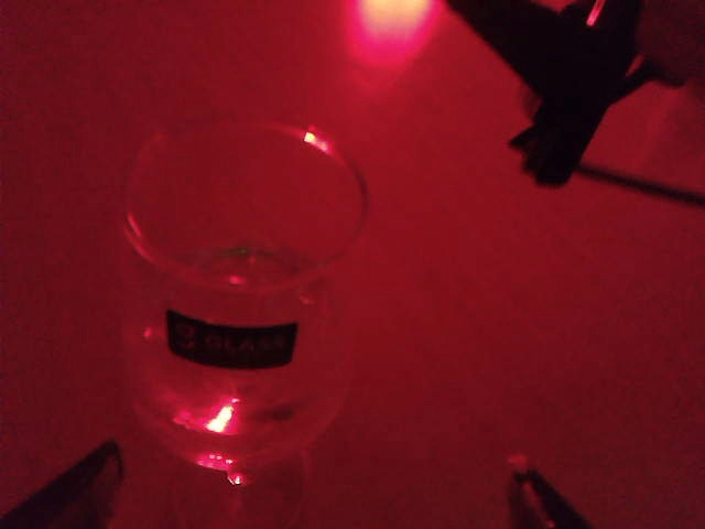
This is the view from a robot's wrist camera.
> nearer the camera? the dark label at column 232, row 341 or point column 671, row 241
The dark label at column 232, row 341 is nearer the lens.
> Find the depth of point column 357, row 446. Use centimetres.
I'd say 30.7 centimetres.
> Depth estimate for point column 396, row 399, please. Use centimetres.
Around 33.1 centimetres.
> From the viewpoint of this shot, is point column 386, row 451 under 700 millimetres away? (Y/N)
Y
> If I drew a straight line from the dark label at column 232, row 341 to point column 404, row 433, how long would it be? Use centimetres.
About 23.1 centimetres.
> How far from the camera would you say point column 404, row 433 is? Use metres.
0.317 metres, roughly.
